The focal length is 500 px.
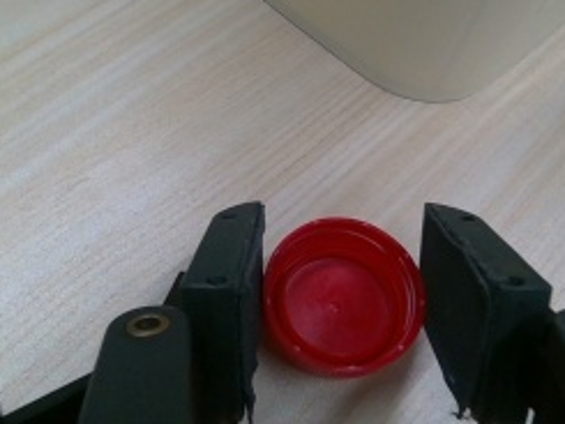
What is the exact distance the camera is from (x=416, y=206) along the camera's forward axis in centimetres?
12.7

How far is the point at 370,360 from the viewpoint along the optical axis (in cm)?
8.4

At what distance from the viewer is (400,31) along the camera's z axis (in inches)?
4.98

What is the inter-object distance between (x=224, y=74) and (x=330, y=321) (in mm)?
83

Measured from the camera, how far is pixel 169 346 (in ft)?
0.215

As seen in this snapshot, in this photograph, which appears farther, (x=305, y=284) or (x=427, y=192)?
(x=427, y=192)

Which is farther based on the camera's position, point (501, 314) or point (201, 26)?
point (201, 26)

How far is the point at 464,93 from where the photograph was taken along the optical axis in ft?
0.468

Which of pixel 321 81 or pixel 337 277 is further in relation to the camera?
pixel 321 81

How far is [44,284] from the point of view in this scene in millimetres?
109

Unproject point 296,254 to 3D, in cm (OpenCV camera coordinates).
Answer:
(0.3, 0.8, 9.1)

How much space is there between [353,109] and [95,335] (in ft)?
0.287

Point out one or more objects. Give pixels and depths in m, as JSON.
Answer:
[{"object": "small red bottle cap", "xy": [340, 312], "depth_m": 0.088}]

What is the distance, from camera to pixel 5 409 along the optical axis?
0.097m

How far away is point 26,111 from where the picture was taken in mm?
130

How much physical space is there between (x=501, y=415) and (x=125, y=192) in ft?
0.303

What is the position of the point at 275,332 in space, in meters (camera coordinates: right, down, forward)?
(-0.001, 0.021, 0.086)

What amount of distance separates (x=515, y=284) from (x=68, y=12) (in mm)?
141
